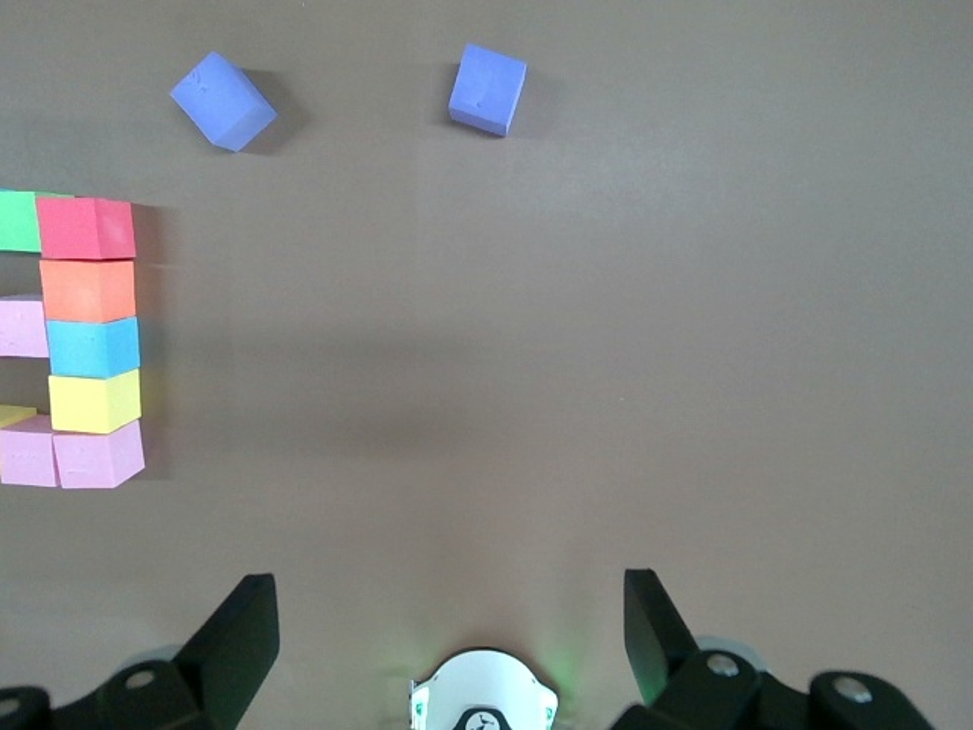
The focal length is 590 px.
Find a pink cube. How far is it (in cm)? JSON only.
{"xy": [93, 463], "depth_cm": 63.8}
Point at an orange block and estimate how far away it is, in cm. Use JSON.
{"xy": [82, 289], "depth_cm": 60.0}
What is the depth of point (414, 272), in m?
0.651
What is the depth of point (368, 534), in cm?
71.9
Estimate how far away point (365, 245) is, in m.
0.645
